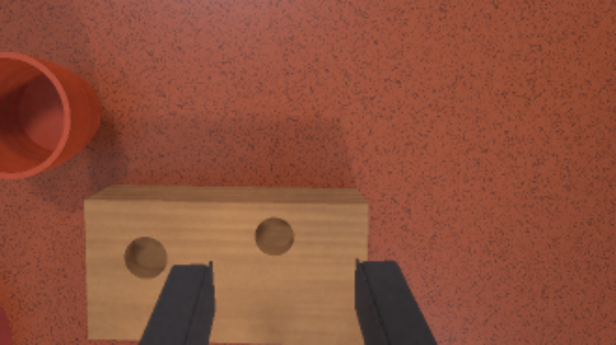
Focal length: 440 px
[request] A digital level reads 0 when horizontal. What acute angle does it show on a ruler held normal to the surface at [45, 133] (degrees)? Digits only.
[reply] 89
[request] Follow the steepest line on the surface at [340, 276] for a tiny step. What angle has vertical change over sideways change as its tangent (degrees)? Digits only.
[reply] 0
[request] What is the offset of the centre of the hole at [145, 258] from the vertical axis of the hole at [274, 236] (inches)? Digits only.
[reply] 2
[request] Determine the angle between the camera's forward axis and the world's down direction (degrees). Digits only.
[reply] 10
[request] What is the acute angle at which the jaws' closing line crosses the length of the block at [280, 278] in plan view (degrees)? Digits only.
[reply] 2
